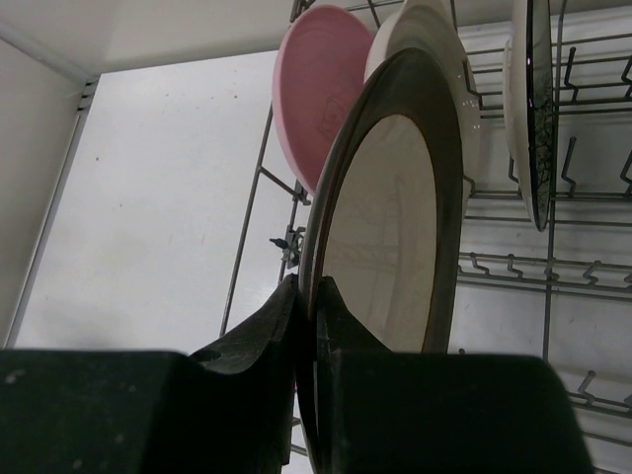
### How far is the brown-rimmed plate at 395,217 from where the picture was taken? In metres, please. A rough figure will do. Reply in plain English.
Relative to the camera, the brown-rimmed plate at 395,217 sits at a depth of 0.22 metres.

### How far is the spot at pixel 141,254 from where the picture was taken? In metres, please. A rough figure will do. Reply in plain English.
Relative to the camera, the spot at pixel 141,254 sits at a depth of 0.62 metres.

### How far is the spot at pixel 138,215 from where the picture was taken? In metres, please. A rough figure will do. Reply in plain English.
Relative to the camera, the spot at pixel 138,215 sits at a depth of 0.64 metres.

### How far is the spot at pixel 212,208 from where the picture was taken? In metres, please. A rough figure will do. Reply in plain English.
Relative to the camera, the spot at pixel 212,208 sits at a depth of 0.58 metres.

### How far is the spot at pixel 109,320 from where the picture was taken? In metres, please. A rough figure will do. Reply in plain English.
Relative to the camera, the spot at pixel 109,320 sits at a depth of 0.61 metres.

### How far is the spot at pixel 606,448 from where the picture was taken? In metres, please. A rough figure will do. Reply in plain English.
Relative to the camera, the spot at pixel 606,448 sits at a depth of 0.34 metres.

